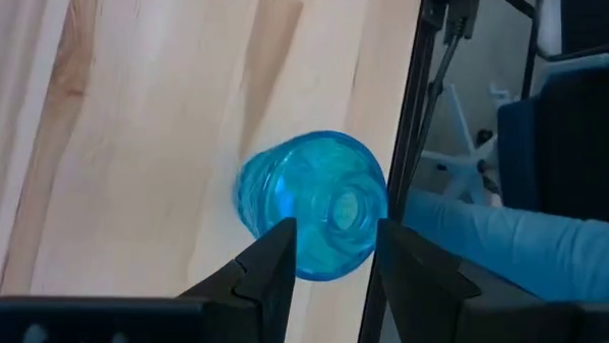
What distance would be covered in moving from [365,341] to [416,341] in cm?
21.3

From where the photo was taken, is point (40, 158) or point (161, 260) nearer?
point (40, 158)

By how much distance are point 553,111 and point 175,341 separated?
3.561ft

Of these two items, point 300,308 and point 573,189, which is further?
point 573,189

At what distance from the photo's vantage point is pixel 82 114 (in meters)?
0.18

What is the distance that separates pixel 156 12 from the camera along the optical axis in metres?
0.19

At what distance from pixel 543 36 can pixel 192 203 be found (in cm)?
235.6

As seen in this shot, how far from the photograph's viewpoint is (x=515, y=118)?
0.92m

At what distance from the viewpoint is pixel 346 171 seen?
14.9 centimetres

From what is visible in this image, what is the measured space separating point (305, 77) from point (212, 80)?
6.4 centimetres

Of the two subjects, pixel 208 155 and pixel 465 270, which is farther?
pixel 208 155

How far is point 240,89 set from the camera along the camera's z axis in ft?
0.70

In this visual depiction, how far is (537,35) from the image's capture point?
1874mm

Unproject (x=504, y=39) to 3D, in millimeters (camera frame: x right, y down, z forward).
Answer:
(1059, -699, 1714)

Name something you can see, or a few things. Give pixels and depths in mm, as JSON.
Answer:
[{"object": "black rail", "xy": [396, 173], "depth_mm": 270}, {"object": "teal vase", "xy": [314, 204], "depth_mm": 143}]

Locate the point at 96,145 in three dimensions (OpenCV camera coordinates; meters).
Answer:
(-0.113, -0.014, 0.179)

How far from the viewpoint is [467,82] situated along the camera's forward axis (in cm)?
157.9

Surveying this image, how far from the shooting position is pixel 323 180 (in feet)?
0.47
